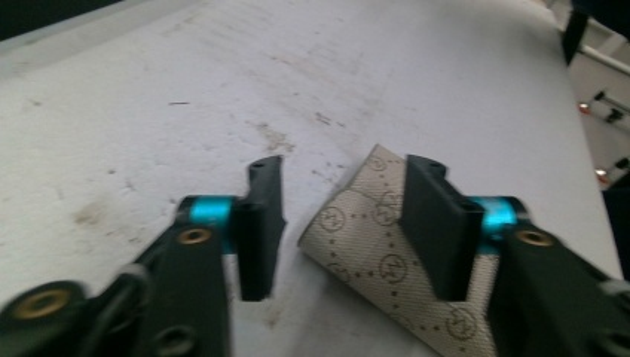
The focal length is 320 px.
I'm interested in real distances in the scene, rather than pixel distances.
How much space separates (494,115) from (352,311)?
0.173 meters

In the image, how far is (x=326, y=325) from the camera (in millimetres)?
107

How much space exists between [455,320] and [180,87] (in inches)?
5.86

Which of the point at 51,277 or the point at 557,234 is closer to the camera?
the point at 51,277

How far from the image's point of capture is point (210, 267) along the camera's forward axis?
0.193 feet

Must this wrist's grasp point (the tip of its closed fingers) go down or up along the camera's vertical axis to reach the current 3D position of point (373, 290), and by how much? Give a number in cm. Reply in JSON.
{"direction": "down", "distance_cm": 3.1}

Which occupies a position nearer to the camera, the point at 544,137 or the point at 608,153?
the point at 544,137

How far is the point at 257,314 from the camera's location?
10.4cm

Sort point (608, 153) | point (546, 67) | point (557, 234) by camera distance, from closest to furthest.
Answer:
point (557, 234) < point (546, 67) < point (608, 153)

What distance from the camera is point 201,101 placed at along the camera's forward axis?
152mm

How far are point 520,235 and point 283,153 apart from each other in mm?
100

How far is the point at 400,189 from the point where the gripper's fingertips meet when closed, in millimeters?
25

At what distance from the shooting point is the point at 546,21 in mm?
368

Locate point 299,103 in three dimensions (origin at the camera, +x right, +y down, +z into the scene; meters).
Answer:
(-0.008, -0.040, 0.170)

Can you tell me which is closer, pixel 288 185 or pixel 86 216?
pixel 86 216

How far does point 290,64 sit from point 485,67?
165mm

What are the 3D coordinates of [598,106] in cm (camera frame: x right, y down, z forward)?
(164.7, -42.1, 186.4)

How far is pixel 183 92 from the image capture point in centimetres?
15.3

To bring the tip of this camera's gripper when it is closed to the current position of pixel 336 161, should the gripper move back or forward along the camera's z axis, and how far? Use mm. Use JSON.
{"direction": "forward", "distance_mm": 39}

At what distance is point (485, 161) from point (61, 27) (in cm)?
23.2

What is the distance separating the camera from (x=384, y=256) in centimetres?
10.4

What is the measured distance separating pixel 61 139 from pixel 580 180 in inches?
10.68

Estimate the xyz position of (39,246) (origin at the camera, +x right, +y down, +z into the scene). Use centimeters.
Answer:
(-8.5, 2.1, 9.9)

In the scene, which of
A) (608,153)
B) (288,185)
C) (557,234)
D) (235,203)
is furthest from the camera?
(608,153)

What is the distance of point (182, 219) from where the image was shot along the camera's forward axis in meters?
0.077

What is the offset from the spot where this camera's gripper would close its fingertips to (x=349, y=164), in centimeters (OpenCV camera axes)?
(0.7, -1.4, 4.0)

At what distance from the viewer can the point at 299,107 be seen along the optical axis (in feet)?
0.550
